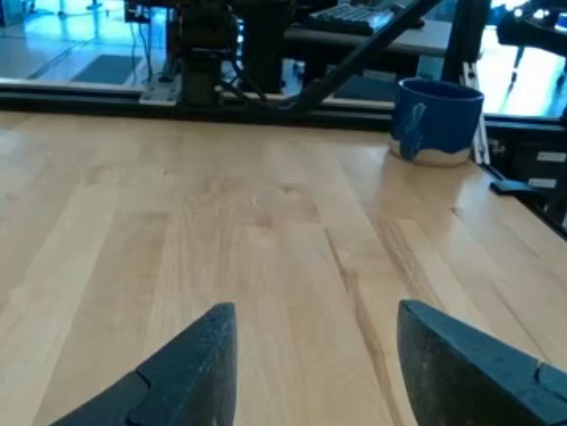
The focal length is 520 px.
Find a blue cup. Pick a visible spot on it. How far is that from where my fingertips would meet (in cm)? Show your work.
Where the fingertips would meet: at (314, 318), depth: about 11.0 cm
Blue cup: at (440, 115), depth: about 59.8 cm
Ahead = object depth - fingertip depth = 59.8 - 11.0 = 48.8 cm
Right of the fingertips: about 19.3 cm
Down from the fingertips: about -15.1 cm
Straight-line distance = sqrt(ahead^2 + right^2 + down^2) = sqrt(48.8^2 + 19.3^2 + (-15.1)^2) = 54.6 cm
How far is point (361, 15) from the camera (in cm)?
133.5
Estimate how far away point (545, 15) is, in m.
0.834
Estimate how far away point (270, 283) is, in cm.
37.9
